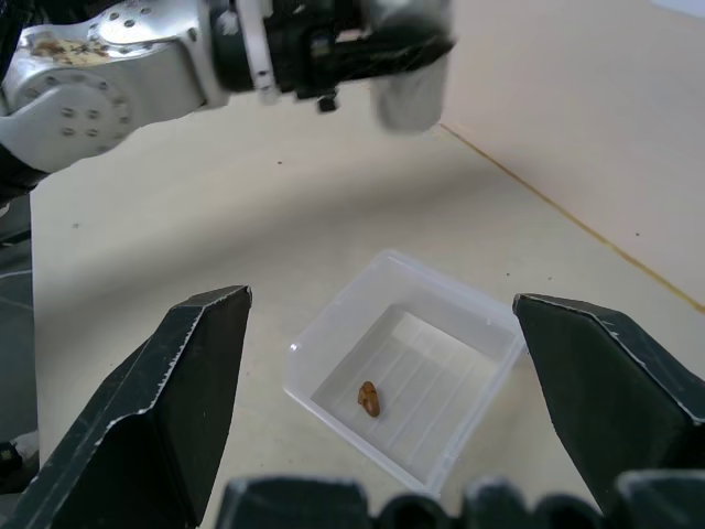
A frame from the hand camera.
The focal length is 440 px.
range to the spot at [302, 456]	239 mm
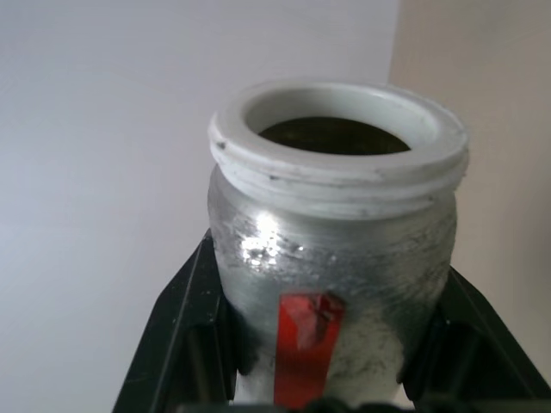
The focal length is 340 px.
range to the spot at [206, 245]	77 mm
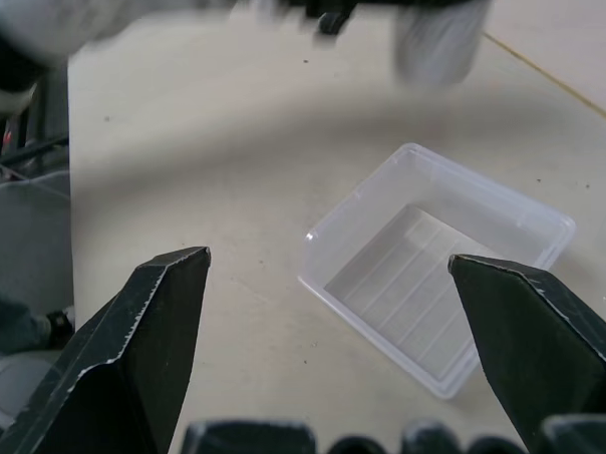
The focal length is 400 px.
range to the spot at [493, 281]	86 mm
